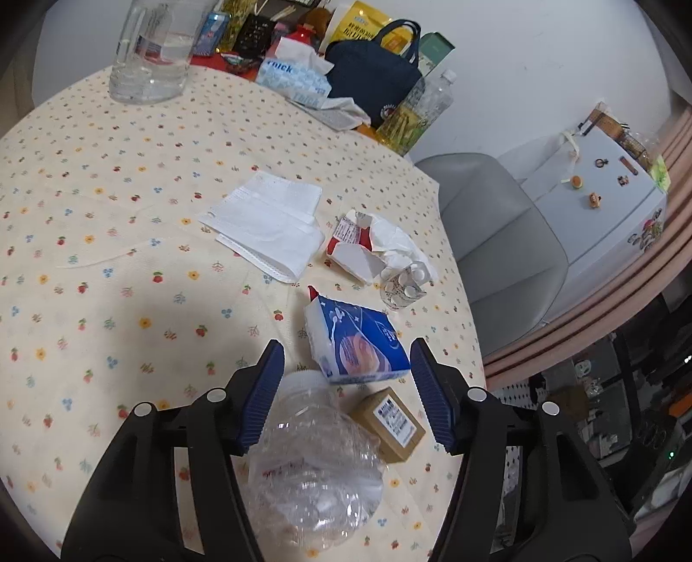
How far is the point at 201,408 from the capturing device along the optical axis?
67mm

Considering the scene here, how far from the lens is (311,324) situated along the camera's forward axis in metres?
0.156

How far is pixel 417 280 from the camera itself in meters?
0.230

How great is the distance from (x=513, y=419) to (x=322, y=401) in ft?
0.304

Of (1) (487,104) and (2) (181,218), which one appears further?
(1) (487,104)

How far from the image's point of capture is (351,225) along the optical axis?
27.7 centimetres

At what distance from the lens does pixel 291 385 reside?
133 mm

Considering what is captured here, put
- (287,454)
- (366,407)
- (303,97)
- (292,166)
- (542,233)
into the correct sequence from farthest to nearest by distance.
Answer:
(542,233) → (303,97) → (292,166) → (366,407) → (287,454)

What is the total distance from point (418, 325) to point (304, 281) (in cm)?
12.4

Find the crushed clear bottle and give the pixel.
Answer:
(316,466)

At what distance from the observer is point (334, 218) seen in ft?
0.900

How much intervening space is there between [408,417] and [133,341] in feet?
0.584

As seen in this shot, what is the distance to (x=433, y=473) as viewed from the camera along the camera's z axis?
0.552 feet

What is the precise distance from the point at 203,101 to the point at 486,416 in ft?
1.379

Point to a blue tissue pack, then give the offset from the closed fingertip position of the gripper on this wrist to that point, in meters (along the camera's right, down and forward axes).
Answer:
[355,346], offset (0.006, 0.006, 0.024)

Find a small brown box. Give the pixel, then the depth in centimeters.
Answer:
(388, 426), 14.5 centimeters

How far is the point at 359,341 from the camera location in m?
0.158

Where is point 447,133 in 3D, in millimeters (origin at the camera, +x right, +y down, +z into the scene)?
(405, -572, 892)

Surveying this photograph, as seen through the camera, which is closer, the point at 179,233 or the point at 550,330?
the point at 179,233

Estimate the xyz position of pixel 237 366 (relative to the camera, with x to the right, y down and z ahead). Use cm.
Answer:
(-6.5, 5.4, 14.4)

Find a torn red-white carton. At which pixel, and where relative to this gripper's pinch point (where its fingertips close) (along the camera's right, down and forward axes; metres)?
(353, 251), offset (0.006, -0.054, 0.076)
